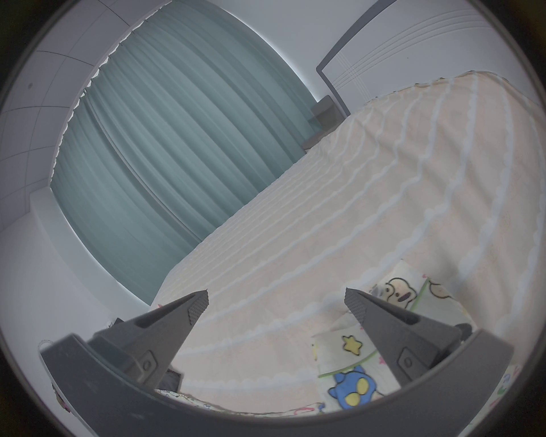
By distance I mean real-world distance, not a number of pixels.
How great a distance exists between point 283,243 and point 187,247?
141.5cm

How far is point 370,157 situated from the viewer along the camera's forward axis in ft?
1.035

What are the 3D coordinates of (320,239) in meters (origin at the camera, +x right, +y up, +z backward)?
(0.090, -0.039, -0.265)

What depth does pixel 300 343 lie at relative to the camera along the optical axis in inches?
5.66

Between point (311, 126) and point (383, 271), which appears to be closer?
point (383, 271)

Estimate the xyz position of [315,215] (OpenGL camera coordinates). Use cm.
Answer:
(10.0, 0.8, -33.6)

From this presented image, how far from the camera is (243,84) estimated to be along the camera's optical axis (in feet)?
3.122

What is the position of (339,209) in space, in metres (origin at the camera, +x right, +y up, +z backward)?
(0.139, 0.018, -0.288)

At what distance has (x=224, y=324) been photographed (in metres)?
0.249

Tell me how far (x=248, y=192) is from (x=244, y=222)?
67.4 centimetres

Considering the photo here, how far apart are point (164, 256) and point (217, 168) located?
3.798 feet

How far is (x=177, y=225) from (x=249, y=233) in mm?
1130

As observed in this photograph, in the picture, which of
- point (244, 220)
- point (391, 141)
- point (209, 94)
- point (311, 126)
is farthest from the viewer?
point (311, 126)

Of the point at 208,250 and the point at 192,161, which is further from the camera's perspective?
the point at 192,161

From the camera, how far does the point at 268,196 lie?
755 millimetres

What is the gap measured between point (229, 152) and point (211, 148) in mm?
163

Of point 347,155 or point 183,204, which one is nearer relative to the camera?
point 347,155

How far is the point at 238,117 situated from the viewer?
105.6 centimetres

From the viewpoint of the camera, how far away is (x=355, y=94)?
0.650 meters

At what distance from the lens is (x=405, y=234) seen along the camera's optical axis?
0.151 meters

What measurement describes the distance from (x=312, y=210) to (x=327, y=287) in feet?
0.710

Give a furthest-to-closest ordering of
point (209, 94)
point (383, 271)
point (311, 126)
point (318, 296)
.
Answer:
point (311, 126) > point (209, 94) > point (318, 296) > point (383, 271)

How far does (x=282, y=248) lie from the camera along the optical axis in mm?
330
